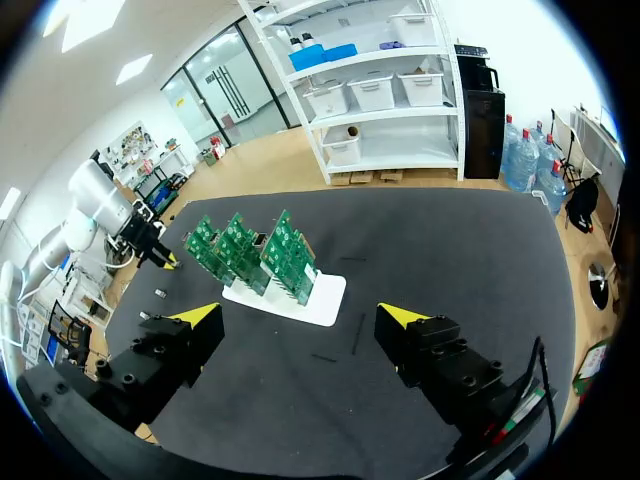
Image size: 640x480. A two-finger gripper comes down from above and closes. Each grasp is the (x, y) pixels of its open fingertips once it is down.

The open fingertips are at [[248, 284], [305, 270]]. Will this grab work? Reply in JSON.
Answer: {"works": false, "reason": "slips"}

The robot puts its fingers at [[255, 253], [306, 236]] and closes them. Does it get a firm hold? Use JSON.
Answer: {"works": true}

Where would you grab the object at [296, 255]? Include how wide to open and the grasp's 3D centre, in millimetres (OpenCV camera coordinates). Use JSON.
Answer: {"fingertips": [[266, 281], [290, 219]], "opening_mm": 85, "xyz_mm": [-30, 16, 229]}

